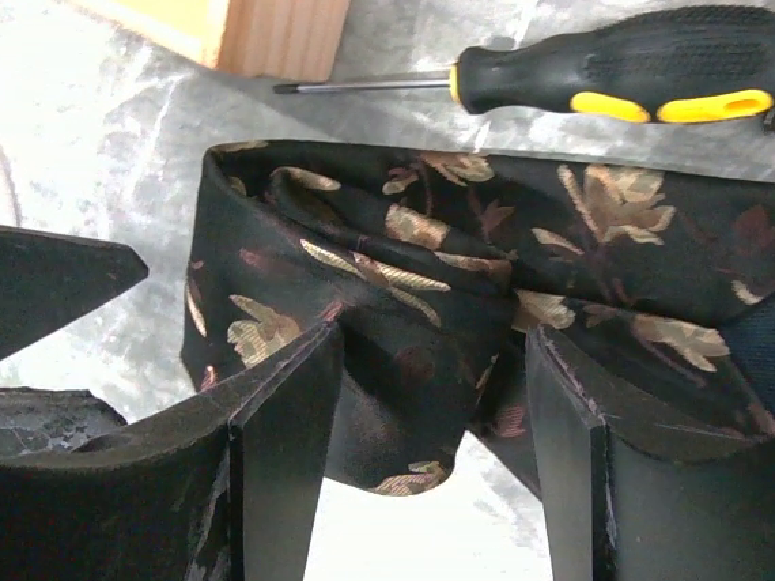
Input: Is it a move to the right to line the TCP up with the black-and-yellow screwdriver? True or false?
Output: true
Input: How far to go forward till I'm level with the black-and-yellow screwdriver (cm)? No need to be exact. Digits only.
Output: 3
